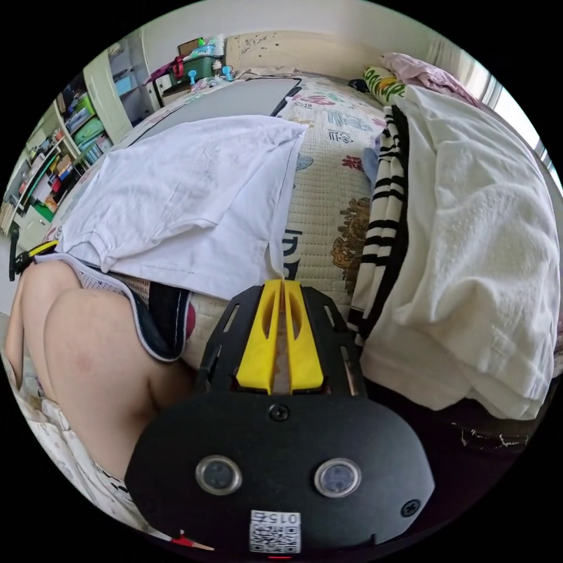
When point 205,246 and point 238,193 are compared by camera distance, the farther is point 238,193.
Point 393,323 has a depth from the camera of 121 mm.
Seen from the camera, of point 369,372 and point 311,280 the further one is point 311,280.
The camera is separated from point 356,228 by 250 mm.
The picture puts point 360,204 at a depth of 263 mm.
